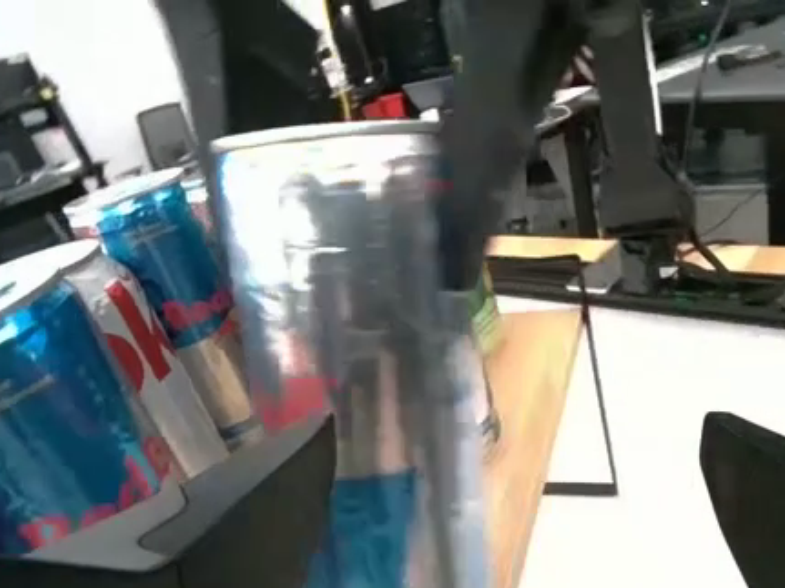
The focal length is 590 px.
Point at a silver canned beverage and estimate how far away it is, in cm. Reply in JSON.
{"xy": [357, 335], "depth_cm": 11.9}
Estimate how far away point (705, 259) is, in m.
0.636
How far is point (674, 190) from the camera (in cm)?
52.7
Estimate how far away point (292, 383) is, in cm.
12.5
